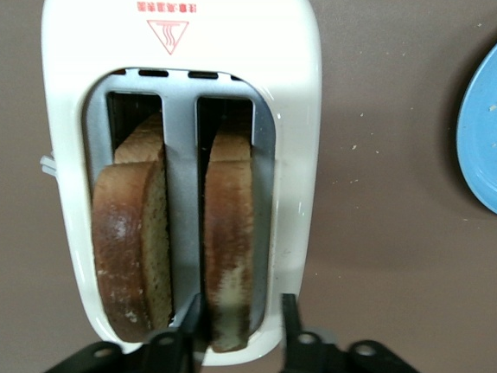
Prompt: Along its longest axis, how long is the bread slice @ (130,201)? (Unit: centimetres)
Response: 9.3 centimetres, roughly.

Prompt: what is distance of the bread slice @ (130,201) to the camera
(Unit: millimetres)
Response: Somewhere near 134 millimetres.

